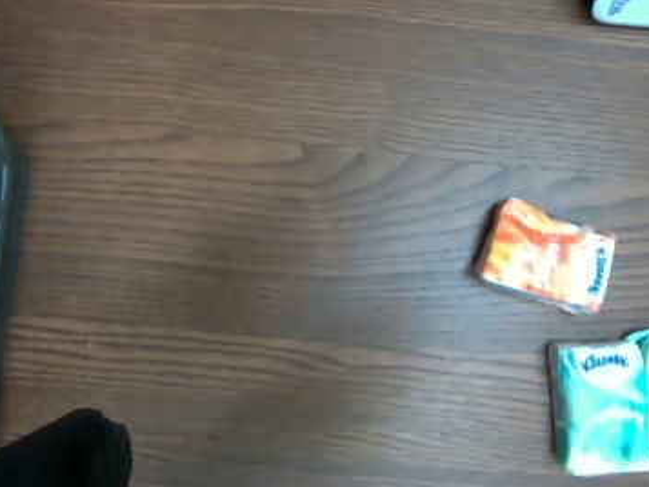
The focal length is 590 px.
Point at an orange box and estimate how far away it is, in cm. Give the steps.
Position in the image: (548, 255)
Opposite edges: (489, 236), (608, 280)
Size in pixels = sqrt((608 - 489)^2 + (280 - 236)^2) = 127 px
Actual size: about 7.6 cm
Distance from the camera = focal length * actual size / size in pixels = 590 * 7.6 / 127 = 35.3 cm
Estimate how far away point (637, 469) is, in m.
0.35
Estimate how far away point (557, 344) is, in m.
0.37
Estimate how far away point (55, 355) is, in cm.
35.7
